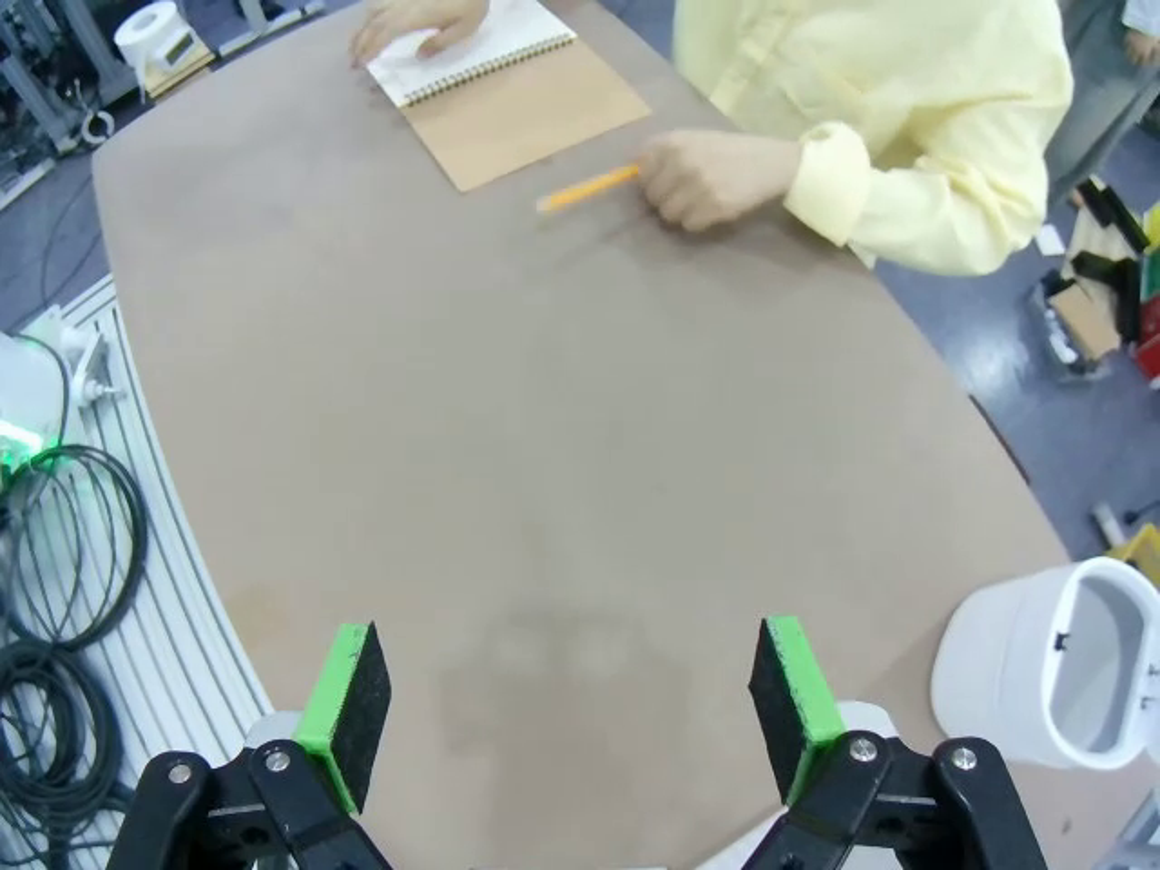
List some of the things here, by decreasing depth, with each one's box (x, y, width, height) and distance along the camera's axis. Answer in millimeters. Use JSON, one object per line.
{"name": "white tape roll", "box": [114, 0, 78, 78], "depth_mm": 1197}
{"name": "spiral notebook", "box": [368, 0, 208, 107], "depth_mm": 606}
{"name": "white plastic container", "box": [932, 556, 228, 214], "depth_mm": 402}

